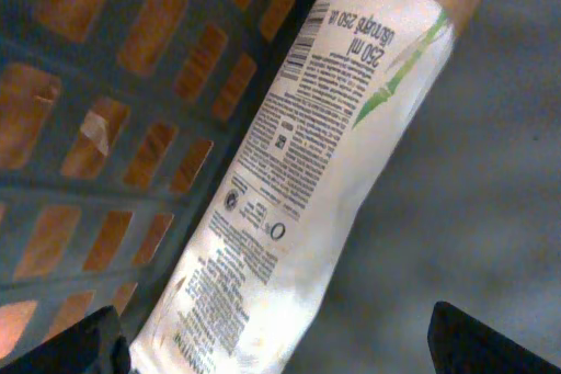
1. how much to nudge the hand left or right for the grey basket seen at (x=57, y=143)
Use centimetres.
Left: 6.3 cm
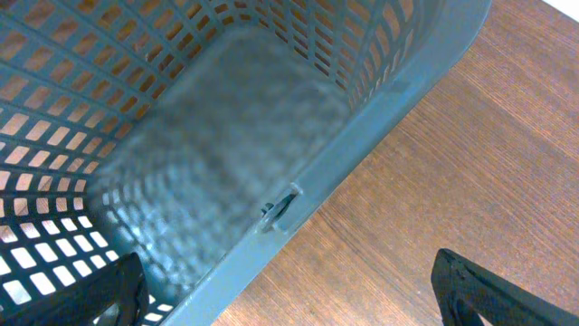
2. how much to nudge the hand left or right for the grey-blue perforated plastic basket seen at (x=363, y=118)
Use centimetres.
Right: 3.5 cm
